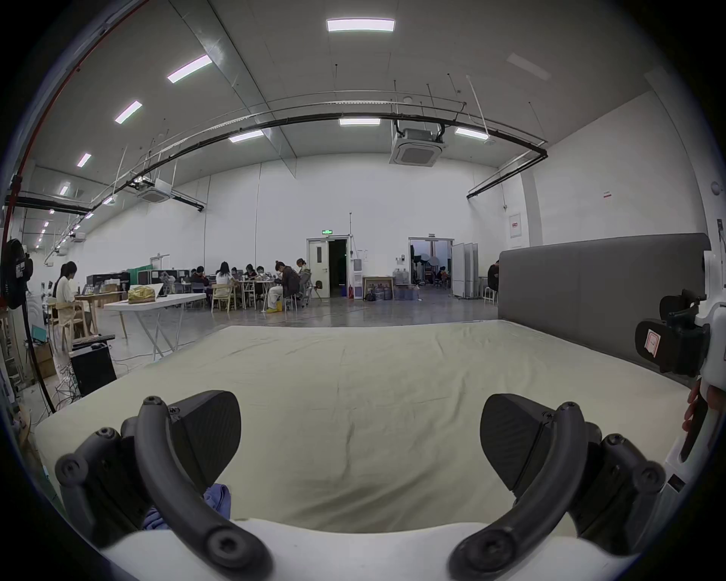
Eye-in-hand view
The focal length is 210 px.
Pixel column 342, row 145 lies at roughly 637.8 centimeters from the camera.
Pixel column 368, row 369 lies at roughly 72.9 centimeters from the camera.
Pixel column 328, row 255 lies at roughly 733.8 centimeters from the camera.
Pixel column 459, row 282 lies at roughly 682.5 centimeters from the camera.
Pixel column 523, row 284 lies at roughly 112.3 centimeters from the camera.
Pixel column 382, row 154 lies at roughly 696.3 centimeters from the camera.
